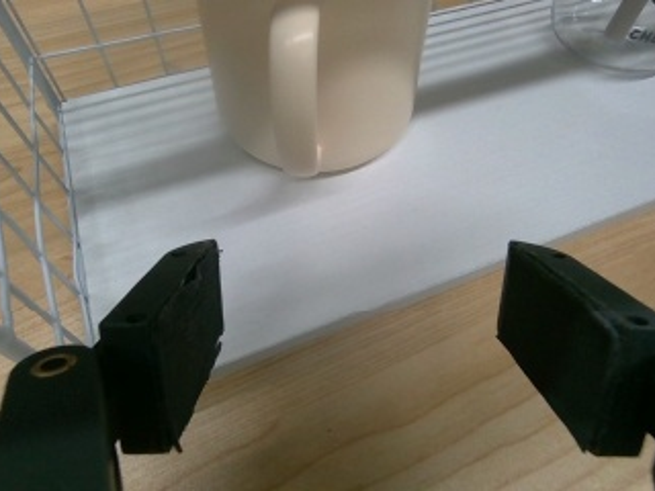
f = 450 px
Comparing how far the point at (394,117) and the point at (588,27) are from the camera, the nearer is the point at (394,117).
The point at (152,191) appears at a camera distance of 7 inches.
The distance separating the point at (232,320) and the point at (588,27) is roughly 8 inches.
From where the picture was taken, the point at (365,185) is about 7 inches away.
